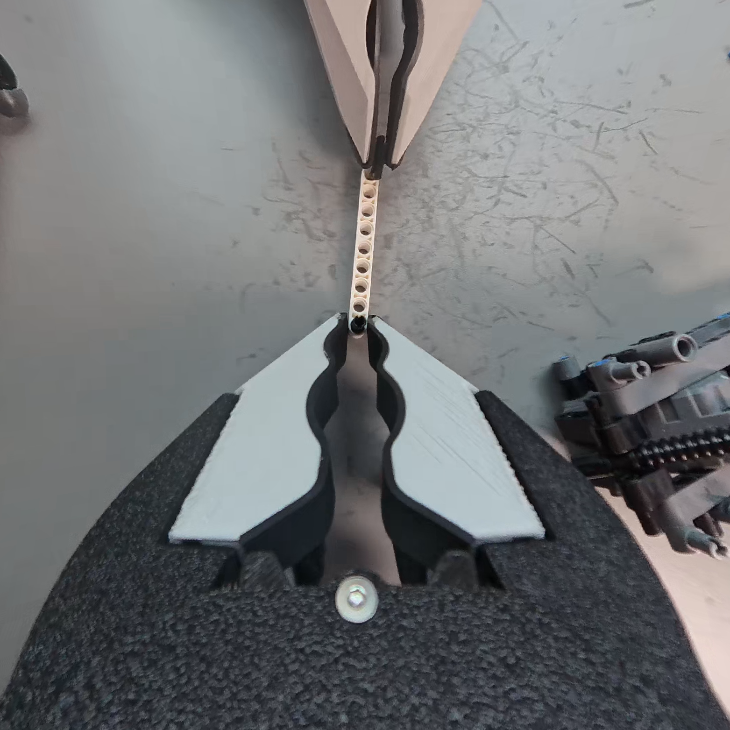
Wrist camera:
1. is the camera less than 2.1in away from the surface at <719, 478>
nope
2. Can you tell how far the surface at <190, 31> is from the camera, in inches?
approximately 6.3in
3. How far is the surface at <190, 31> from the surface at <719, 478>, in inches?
approximately 10.1in
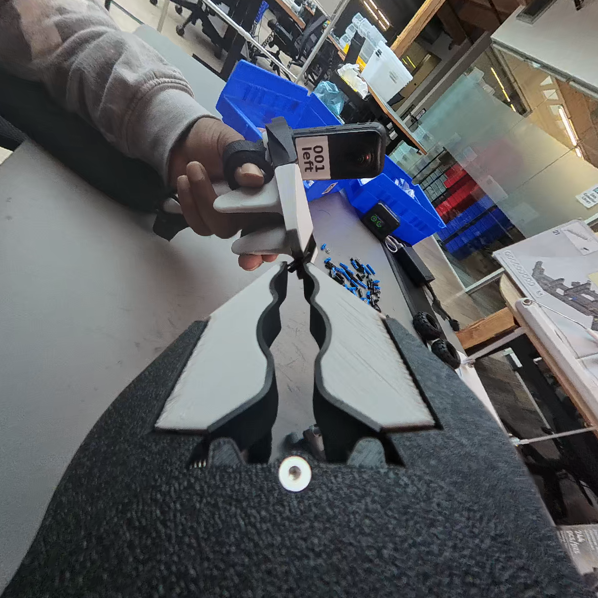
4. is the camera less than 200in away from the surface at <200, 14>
yep
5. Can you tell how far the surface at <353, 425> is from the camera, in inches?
approximately 2.7in
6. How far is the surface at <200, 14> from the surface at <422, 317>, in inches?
approximately 144.7in
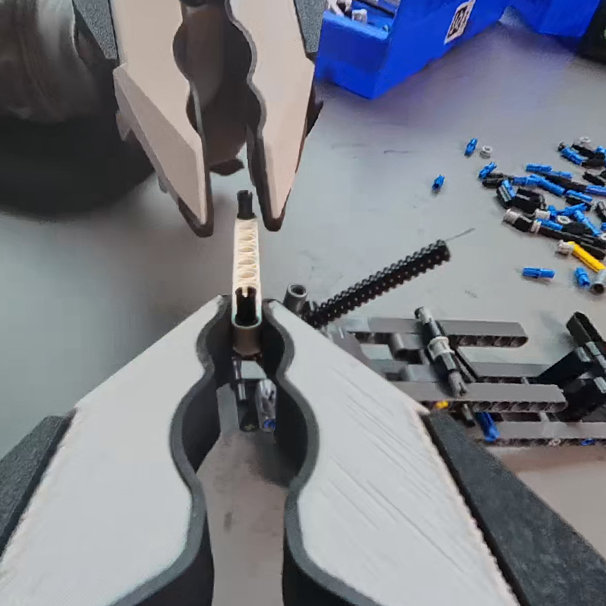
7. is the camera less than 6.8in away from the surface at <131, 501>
yep
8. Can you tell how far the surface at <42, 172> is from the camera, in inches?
approximately 12.4in
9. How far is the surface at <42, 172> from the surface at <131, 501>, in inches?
approximately 11.3in
